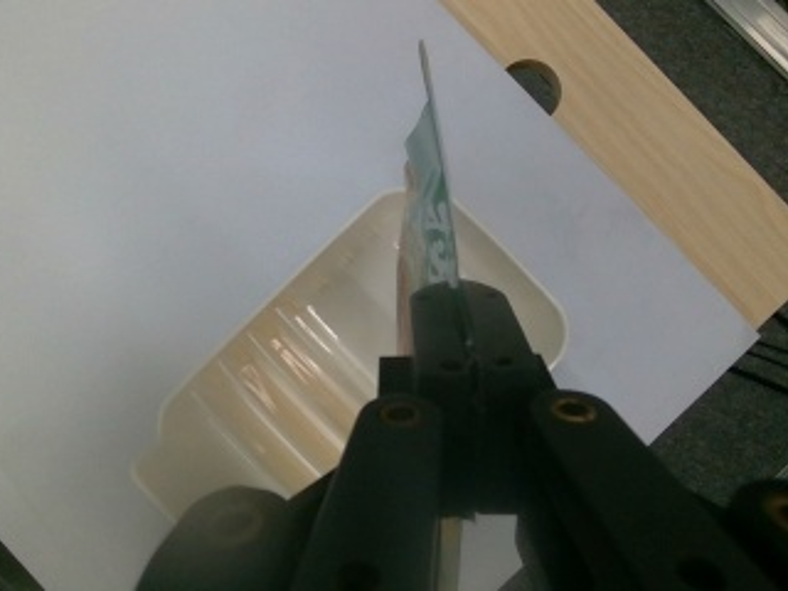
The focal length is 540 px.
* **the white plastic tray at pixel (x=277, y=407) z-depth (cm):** 38.0
